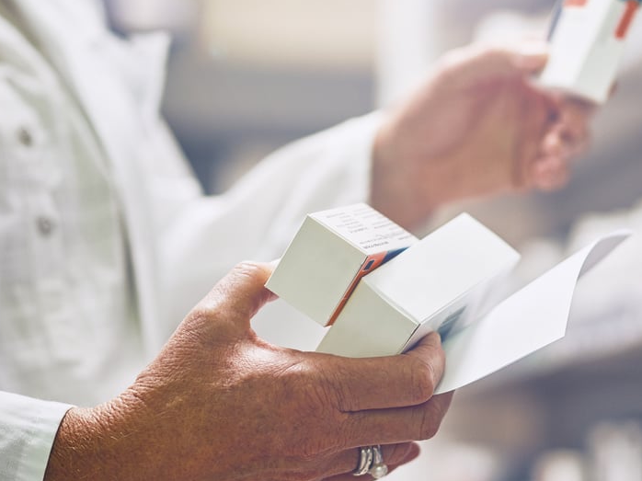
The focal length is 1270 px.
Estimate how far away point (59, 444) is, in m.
0.48
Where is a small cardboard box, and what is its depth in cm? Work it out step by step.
Location: (422, 292)
Opposite edges: (320, 351), (504, 241)
Size in the image = √((504 - 320)² + (351 - 241)²) = 214 px
Actual size ≈ 8.0 cm
Depth = focal length · actual size / size in the image = 1270 · 8.0 / 214 = 47.5 cm
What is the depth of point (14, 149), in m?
0.62
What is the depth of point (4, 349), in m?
0.60
